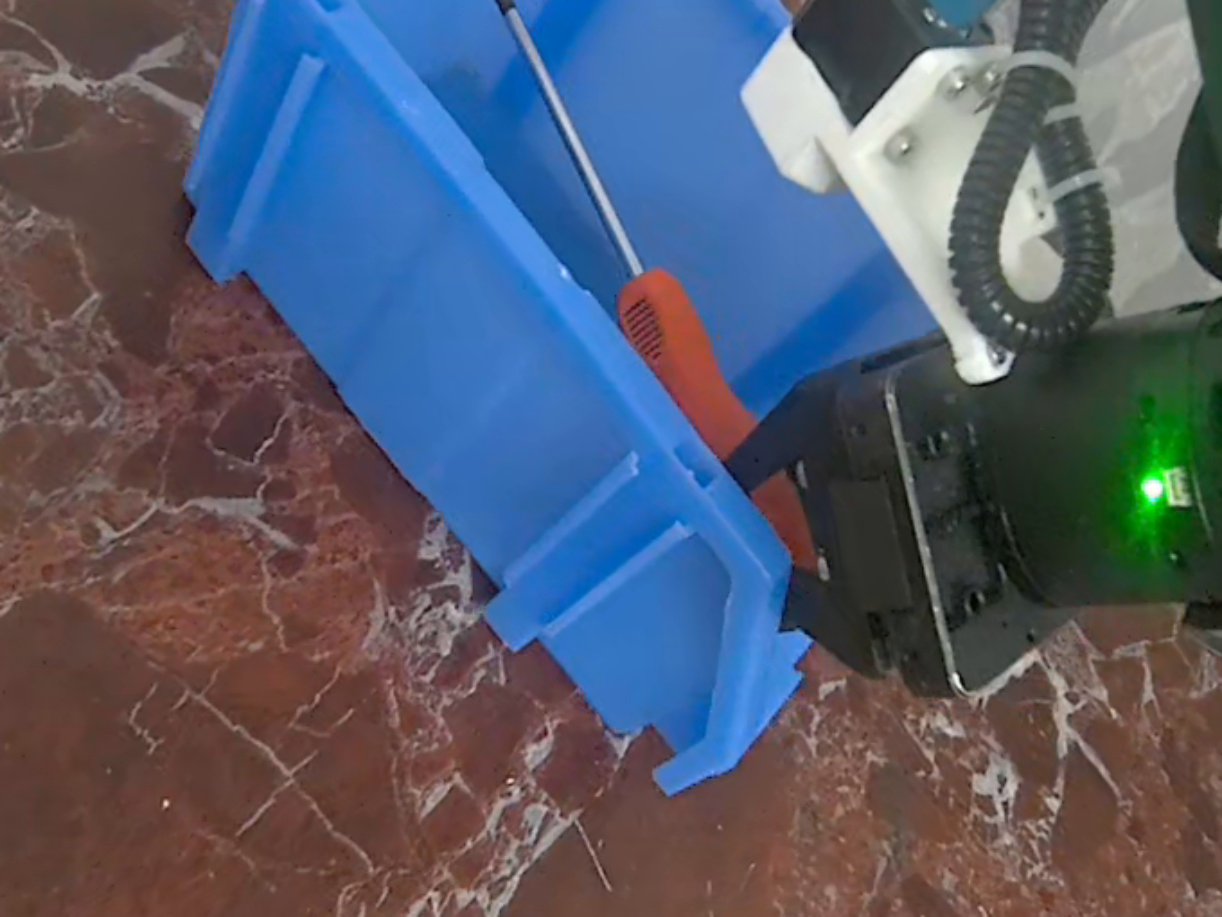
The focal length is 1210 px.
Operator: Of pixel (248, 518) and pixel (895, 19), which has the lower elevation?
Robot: Pixel (248, 518).
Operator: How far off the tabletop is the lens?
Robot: Approximately 320 mm.
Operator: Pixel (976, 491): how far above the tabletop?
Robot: Approximately 162 mm.
